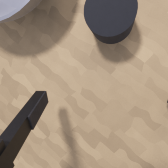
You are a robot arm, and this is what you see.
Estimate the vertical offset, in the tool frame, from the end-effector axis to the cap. Up 6.8 cm
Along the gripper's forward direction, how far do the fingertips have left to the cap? 1.6 cm
